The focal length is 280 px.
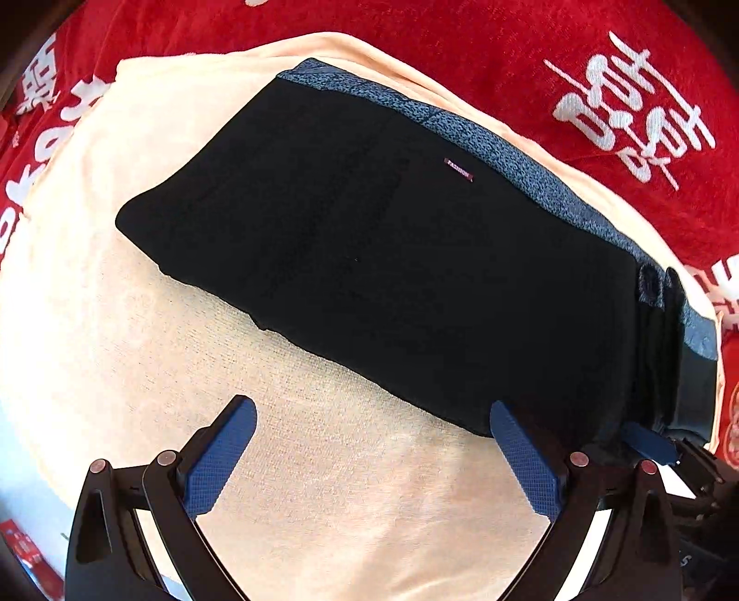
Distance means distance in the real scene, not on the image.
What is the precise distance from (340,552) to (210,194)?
0.22 m

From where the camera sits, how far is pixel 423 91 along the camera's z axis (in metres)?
0.20

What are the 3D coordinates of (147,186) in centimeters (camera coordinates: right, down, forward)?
(-16.2, -9.2, 14.2)

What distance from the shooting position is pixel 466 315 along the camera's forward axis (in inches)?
6.00

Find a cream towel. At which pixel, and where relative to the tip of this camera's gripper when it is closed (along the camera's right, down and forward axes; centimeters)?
(323, 462), offset (-2.6, 4.5, 0.5)

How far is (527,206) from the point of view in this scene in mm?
176

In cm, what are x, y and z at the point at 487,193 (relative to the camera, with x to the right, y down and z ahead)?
(8.1, -8.4, 17.3)

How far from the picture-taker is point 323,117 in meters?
0.14

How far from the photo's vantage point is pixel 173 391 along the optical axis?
126 millimetres

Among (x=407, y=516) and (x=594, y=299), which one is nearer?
(x=407, y=516)

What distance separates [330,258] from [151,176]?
15.9 cm

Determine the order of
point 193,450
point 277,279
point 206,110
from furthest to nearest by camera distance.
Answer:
point 206,110
point 277,279
point 193,450

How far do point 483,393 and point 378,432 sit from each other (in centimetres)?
6.2

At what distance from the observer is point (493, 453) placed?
0.15m

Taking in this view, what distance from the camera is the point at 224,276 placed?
4.74 inches

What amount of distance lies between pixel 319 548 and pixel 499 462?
125 mm

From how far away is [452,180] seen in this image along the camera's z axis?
0.553 feet

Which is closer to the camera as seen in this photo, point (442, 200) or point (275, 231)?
point (275, 231)
